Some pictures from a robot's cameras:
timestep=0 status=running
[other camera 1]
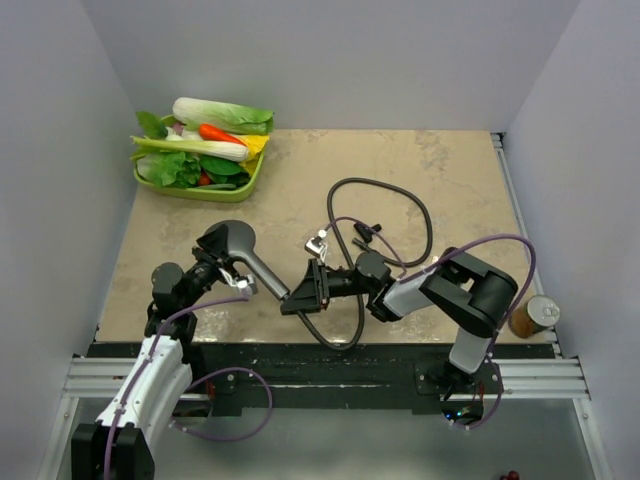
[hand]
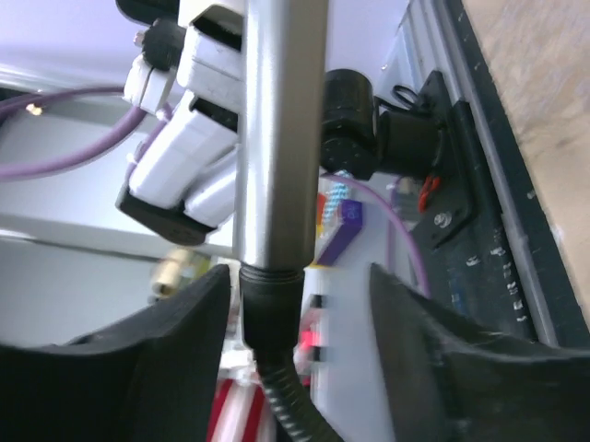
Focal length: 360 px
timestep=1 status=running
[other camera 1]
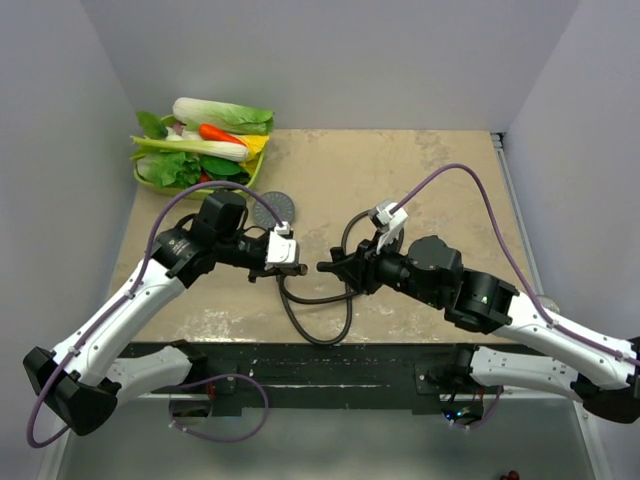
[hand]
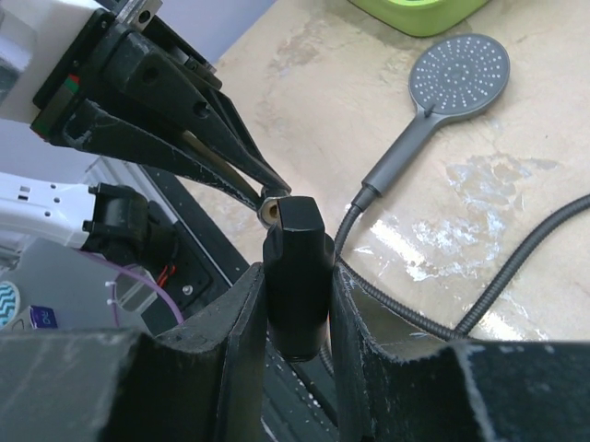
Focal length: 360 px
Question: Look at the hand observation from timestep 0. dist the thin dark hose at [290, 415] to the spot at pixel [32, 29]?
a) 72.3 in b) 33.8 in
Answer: b)

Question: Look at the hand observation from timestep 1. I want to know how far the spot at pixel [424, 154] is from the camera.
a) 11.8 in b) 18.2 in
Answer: b)

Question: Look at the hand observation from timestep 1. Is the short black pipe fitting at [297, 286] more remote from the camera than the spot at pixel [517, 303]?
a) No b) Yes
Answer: a)

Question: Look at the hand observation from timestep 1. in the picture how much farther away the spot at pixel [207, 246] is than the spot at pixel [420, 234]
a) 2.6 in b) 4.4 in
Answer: b)

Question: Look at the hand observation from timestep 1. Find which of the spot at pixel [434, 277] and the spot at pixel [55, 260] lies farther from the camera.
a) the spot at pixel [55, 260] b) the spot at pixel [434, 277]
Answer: a)

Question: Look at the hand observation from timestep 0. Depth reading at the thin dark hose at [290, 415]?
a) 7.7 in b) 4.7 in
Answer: b)

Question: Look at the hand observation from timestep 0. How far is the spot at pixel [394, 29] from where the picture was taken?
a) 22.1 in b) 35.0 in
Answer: a)

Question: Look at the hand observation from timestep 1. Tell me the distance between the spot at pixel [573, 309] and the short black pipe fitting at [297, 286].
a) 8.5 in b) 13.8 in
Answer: b)

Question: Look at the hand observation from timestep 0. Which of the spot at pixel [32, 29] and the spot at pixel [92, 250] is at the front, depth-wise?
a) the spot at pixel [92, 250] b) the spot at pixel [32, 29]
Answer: b)

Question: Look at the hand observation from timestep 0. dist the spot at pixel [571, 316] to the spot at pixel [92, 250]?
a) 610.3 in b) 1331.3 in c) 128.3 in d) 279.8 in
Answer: c)

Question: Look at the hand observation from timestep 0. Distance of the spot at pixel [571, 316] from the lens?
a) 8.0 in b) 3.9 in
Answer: a)

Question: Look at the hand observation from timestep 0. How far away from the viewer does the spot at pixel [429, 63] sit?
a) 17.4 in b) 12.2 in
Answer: a)

